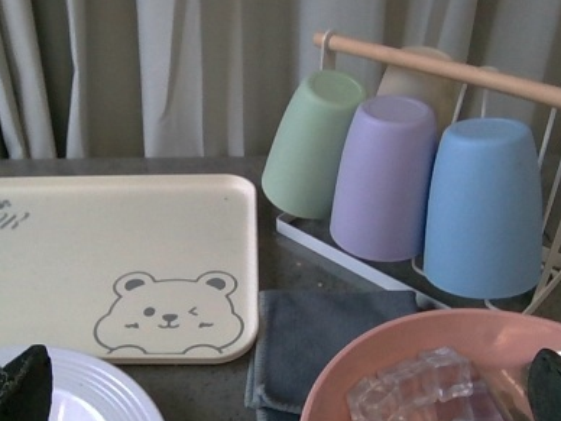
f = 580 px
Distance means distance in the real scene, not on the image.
measured distance the point at (135,243) to the point at (379,112): 10.3 inches.
nearest pick (the point at (136,392), the point at (448,28)): The point at (136,392).
Euclidean distance the point at (136,392) to the point at (499,389): 8.2 inches.
the point at (337,261) distance from the point at (221,397): 6.9 inches.
the point at (135,243) distance from viewpoint: 21.0 inches.
distance camera to the point at (337,261): 20.2 inches.
